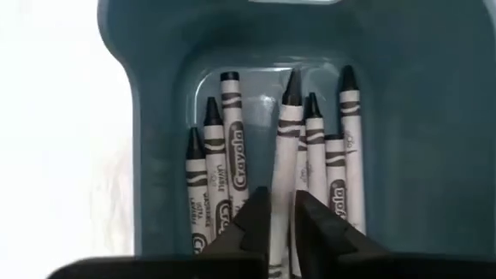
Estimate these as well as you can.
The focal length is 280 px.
Should the jaws be shifted right to match up with the teal bin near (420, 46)? (Y/N)
Y
To aim at the teal bin, must I shift up or down in what my camera sees?
Up
